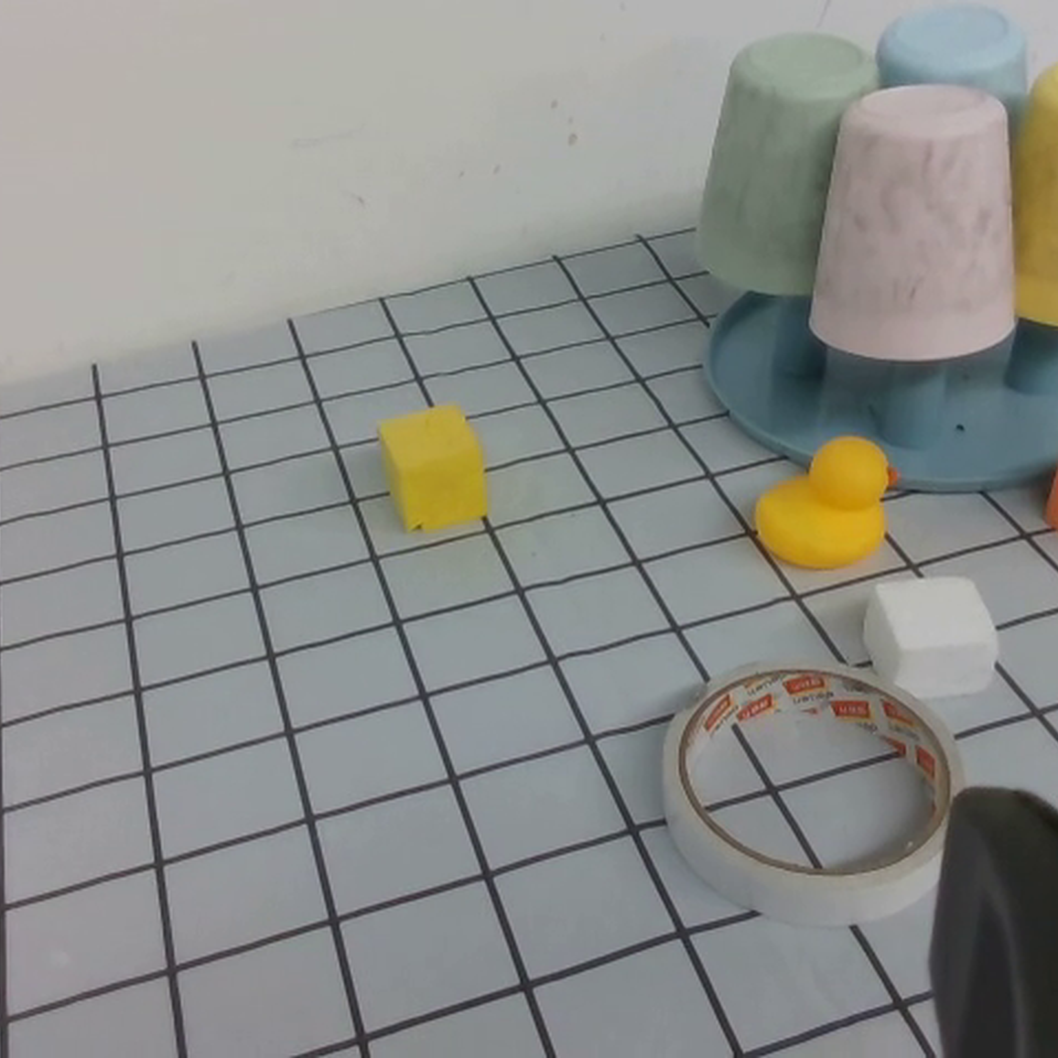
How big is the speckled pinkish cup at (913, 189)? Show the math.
Actual span ≈ 10.0 cm
Edges: (913, 87), (913, 360)
Apparent span = 360 − 87 = 273 px
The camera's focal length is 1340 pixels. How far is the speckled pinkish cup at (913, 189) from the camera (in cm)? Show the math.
Depth = focal length × actual span ÷ apparent span = 1340 × 10.0 ÷ 273 = 49.1 cm
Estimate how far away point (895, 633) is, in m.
0.45
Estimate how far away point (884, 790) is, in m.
0.43
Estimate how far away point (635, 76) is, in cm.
68.5
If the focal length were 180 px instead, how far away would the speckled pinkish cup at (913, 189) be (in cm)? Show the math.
Depth = focal length × actual span ÷ apparent span = 180 × 10.0 ÷ 273 = 6.6 cm
